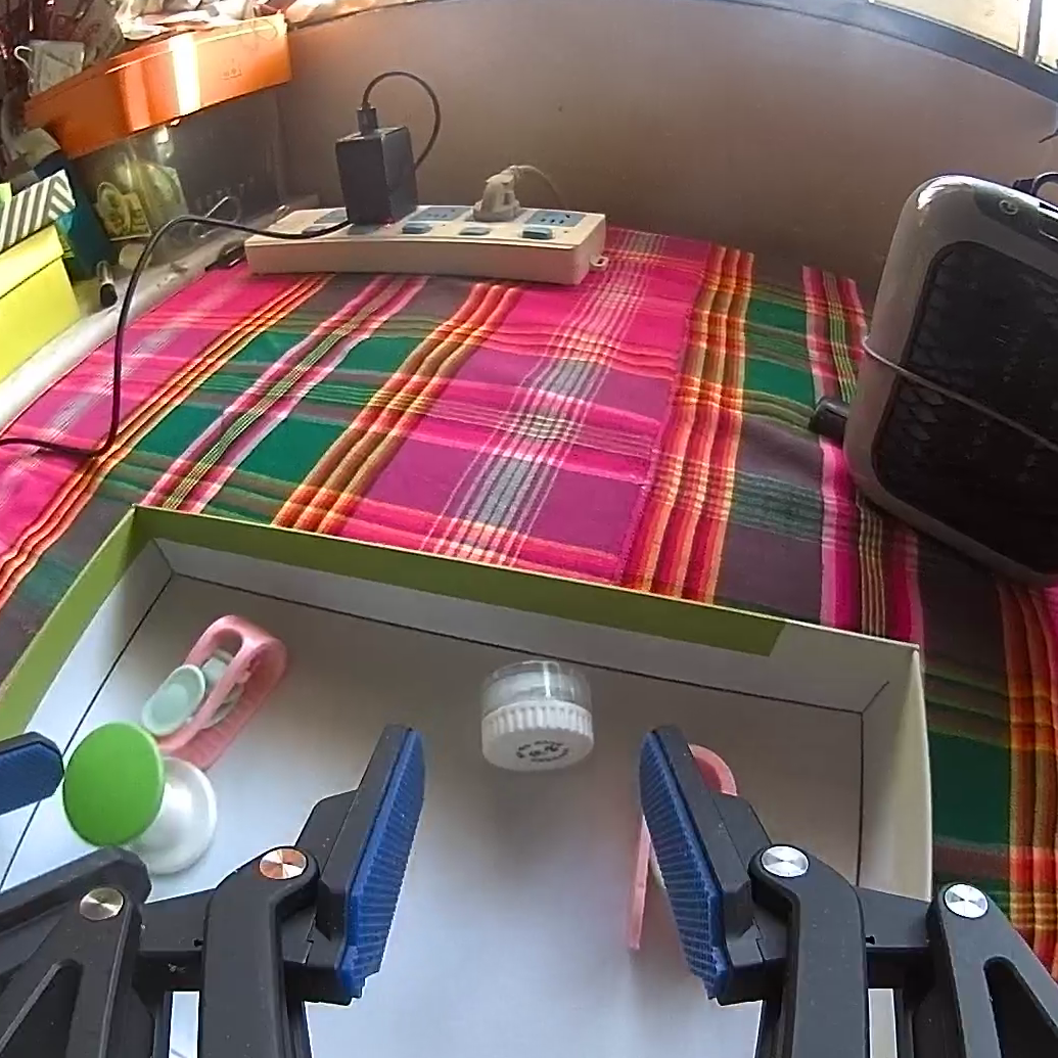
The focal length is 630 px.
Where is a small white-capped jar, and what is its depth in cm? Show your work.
Pixel: (537, 715)
Opposite edges: (481, 715), (592, 715)
Apparent size = 592 - 481 = 111 px
Actual size ≈ 2.5 cm
Depth = focal length × actual size / apparent size = 630 × 2.5 / 111 = 14.2 cm
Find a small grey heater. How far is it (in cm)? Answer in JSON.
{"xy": [1032, 380], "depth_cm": 14.0}
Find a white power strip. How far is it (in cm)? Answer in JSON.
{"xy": [429, 247], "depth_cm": 34.6}
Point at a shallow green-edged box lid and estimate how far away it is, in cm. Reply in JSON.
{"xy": [450, 585], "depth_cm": 16.4}
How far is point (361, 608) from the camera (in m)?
0.183
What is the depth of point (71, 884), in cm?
8.4
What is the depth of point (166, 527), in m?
0.183
